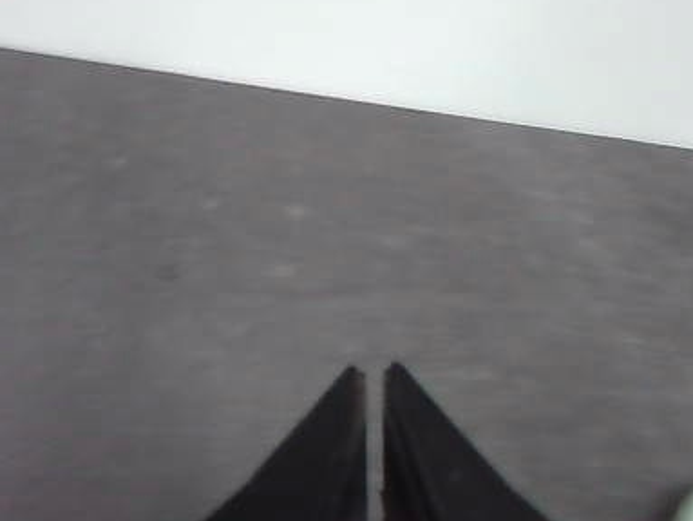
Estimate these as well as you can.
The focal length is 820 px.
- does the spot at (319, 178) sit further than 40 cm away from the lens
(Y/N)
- Y
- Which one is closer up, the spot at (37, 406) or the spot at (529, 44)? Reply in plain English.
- Looks like the spot at (37, 406).
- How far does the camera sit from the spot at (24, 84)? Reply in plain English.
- About 66.8 cm from the camera.
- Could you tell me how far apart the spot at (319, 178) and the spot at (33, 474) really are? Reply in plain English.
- roughly 33.7 cm
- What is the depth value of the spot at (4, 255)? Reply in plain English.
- Roughly 51.0 cm.
